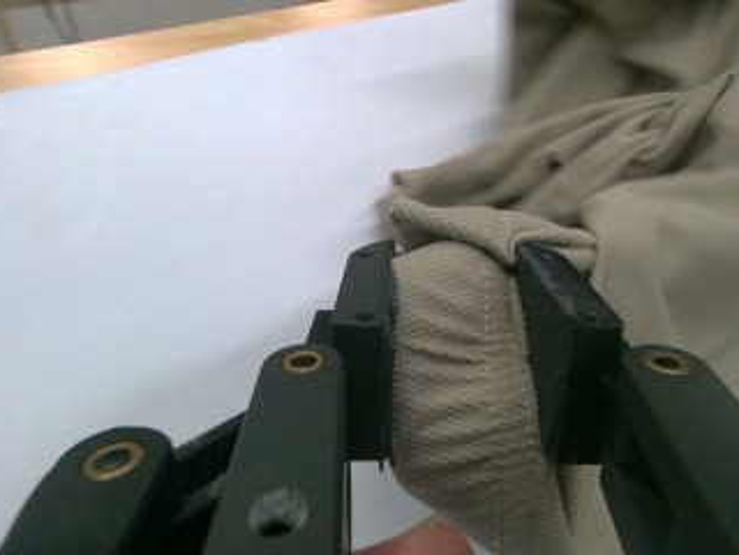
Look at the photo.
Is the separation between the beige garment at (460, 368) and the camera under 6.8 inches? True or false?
True

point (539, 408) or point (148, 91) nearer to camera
Point (539, 408)

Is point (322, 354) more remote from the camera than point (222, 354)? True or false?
False

